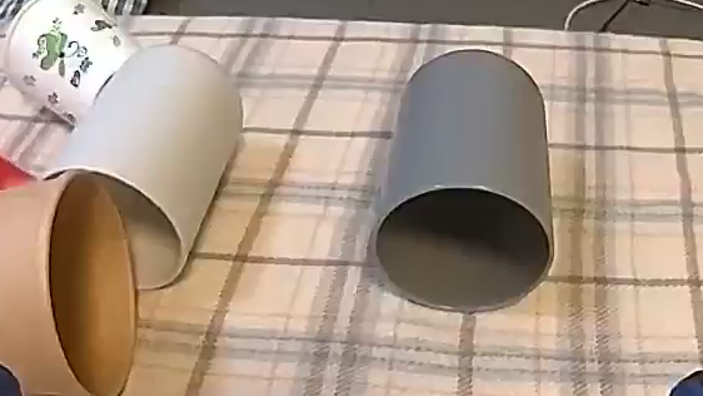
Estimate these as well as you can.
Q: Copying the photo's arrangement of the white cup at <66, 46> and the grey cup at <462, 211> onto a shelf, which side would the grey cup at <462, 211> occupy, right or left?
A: Right
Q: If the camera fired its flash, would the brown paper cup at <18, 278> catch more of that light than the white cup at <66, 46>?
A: Yes
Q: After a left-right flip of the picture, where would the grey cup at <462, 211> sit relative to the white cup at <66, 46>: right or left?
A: Left
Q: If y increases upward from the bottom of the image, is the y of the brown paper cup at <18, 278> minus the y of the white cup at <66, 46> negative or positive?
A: Negative
